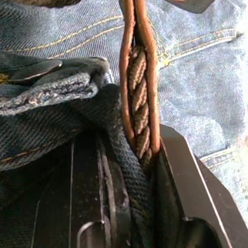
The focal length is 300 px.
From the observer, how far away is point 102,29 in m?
0.16

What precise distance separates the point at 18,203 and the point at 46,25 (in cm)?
7.9

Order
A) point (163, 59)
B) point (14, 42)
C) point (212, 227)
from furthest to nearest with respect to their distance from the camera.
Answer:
point (163, 59) > point (14, 42) > point (212, 227)

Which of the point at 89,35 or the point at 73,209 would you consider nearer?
the point at 73,209

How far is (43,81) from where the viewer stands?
0.230 feet

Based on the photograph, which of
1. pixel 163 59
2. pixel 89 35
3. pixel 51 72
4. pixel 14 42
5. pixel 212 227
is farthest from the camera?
pixel 163 59

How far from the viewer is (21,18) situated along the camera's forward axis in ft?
0.39

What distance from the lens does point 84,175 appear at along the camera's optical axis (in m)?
0.07

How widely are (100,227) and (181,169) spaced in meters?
0.02

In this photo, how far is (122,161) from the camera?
71mm

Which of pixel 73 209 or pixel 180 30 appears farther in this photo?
pixel 180 30

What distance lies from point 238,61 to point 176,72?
94 millimetres

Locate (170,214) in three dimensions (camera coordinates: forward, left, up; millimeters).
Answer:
(62, -10, -19)

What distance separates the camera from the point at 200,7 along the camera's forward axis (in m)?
0.10

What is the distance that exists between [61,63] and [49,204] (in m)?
0.04

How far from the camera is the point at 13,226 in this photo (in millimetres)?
86

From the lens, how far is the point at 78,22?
0.15 metres

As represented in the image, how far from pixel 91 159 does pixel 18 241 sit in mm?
38

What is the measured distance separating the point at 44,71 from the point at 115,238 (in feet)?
0.15

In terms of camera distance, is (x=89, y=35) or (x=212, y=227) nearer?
(x=212, y=227)

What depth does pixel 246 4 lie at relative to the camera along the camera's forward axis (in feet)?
1.03

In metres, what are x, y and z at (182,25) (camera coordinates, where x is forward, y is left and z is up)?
(0.251, -0.047, 0.080)

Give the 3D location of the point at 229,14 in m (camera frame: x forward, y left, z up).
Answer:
(0.291, -0.097, 0.102)
